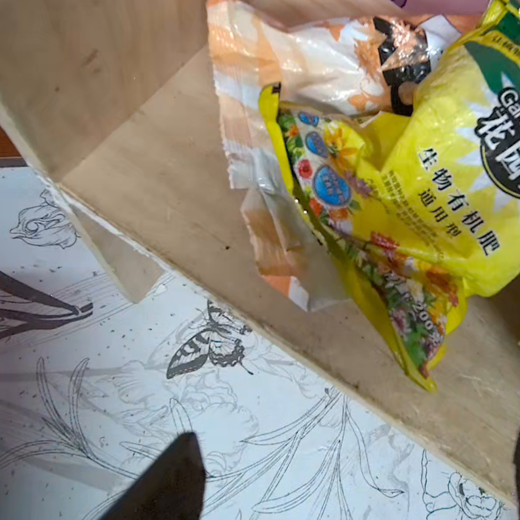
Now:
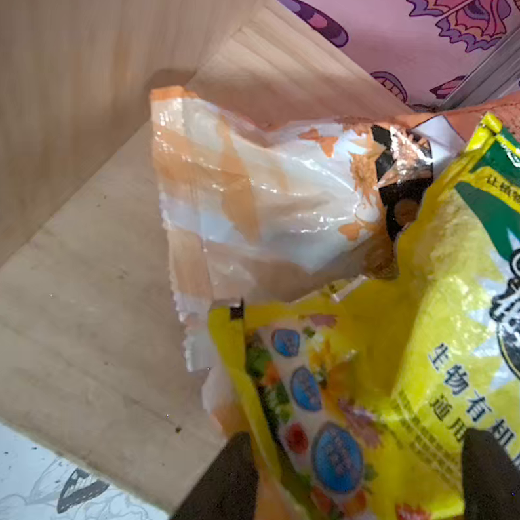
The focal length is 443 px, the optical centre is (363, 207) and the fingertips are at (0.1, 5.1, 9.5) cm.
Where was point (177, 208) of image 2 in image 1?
[225, 81]
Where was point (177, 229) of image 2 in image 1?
[225, 95]
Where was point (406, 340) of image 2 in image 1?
[399, 137]
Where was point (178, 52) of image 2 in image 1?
out of view
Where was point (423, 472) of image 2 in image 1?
[402, 227]
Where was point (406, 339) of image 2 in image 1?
[399, 137]
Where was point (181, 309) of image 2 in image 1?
[225, 151]
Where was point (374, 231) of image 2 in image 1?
[379, 103]
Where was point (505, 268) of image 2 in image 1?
[493, 99]
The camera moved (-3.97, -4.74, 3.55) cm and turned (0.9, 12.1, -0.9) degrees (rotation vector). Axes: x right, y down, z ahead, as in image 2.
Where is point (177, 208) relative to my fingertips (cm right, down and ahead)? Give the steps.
Match in image 1: (225, 81)
Lens distortion: small, but non-square pixels can throw off triangulation
Depth by eye ~ 13.7 cm
Right of the camera = (x - centre x) * depth / focal length = (177 - 363) * 13.7 / 443 = -5.8 cm
Down from the camera = (y - centre y) * depth / focal length = (208 - 207) * 13.7 / 443 = 0.0 cm
Offset = (right, down, depth) - fingertips = (-5.8, 0.0, 13.7) - (0.1, 5.1, 9.5) = (-5.9, -5.1, 4.2) cm
If I closed now, would that point be between the fingertips? no
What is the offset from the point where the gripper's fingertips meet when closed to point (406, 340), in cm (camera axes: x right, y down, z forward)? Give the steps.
Match in image 1: (399, 137)
Lens distortion: small, but non-square pixels can throw off triangulation
Depth by eye ~ 12.2 cm
Right of the camera ~ 1.2 cm
Down from the camera ~ 3.4 cm
Offset = (right, down, depth) - fingertips = (1.2, 3.4, 12.2) - (0.1, 5.1, 9.5) = (1.1, -1.7, 2.7) cm
If I closed now, would that point be between the fingertips? no
